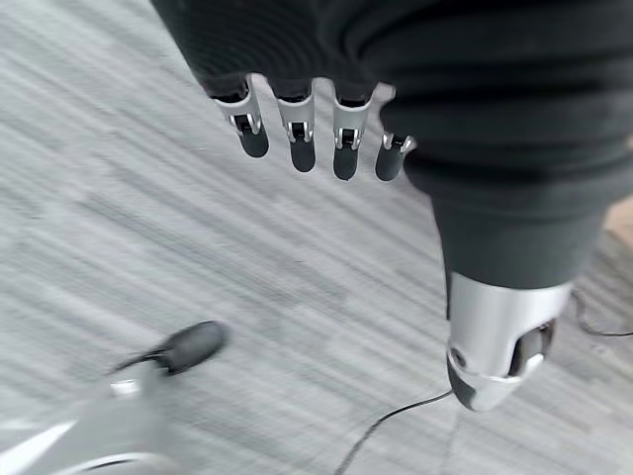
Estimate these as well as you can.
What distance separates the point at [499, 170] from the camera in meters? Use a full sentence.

The camera sees the point at [499, 170] at a depth of 0.057 metres.

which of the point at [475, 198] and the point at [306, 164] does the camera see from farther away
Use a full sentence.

Of the point at [475, 198] and the point at [306, 164], the more remote from the camera is the point at [306, 164].

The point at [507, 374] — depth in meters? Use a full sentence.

The depth of the point at [507, 374] is 0.080 metres.

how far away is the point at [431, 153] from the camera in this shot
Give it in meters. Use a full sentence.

The point at [431, 153] sits 0.068 metres from the camera.

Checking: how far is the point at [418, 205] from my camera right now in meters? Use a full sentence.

The z-distance from the camera to the point at [418, 205] is 0.764 metres.

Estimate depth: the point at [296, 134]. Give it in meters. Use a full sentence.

The picture puts the point at [296, 134] at a depth of 0.169 metres.

